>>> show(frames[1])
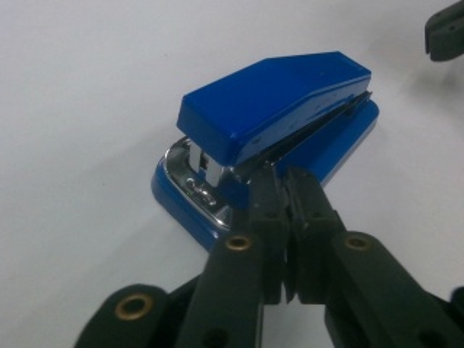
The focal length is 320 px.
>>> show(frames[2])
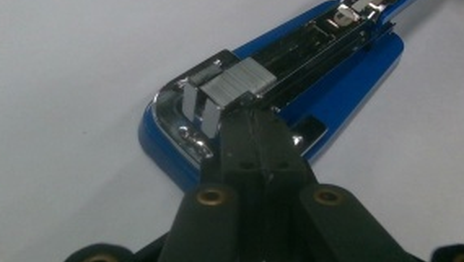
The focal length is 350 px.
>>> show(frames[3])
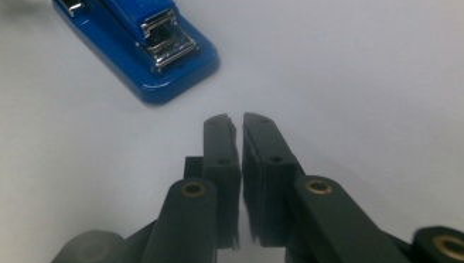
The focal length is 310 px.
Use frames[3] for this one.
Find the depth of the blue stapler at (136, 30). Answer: 14.2 cm.
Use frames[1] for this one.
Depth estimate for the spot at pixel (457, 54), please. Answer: 19.2 cm.
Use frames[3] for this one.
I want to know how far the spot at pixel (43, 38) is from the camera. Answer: 18.2 cm.
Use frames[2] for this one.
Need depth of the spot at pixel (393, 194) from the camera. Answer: 13.8 cm.
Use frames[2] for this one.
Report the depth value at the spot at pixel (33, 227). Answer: 10.9 cm.
